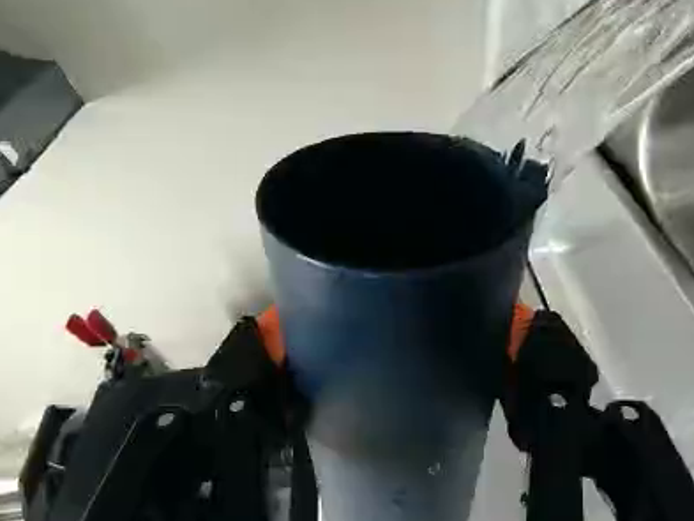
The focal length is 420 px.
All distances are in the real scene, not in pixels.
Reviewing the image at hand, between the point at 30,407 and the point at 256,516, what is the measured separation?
113.6 cm

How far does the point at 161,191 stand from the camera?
55.9 cm

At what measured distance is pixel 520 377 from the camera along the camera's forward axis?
0.426ft

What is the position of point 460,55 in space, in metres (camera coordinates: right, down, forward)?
(0.120, -0.218, 0.422)

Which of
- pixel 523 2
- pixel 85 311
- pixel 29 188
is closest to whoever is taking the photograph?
pixel 523 2

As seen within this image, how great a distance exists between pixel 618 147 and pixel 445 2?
0.21m

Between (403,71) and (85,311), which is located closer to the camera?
(403,71)

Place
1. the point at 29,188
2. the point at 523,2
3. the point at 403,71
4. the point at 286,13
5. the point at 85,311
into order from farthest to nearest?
the point at 85,311 > the point at 29,188 > the point at 403,71 > the point at 286,13 > the point at 523,2

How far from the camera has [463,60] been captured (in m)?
0.43

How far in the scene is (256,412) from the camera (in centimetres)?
12.9

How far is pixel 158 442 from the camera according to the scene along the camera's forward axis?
12.3 centimetres

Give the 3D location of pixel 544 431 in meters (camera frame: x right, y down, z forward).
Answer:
(0.053, 0.046, 0.113)

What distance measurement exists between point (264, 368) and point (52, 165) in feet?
1.71

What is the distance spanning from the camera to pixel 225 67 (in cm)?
43.6

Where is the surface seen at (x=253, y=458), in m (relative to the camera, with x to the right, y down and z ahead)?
(-0.023, 0.050, 0.116)

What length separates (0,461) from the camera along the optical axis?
109.2 centimetres

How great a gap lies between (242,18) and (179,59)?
8.1 cm

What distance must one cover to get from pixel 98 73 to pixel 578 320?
594 mm

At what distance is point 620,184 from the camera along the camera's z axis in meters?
0.34

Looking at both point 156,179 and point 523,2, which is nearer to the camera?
point 523,2

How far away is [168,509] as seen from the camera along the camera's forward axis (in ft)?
0.40

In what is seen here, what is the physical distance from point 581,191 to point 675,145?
12.9 cm
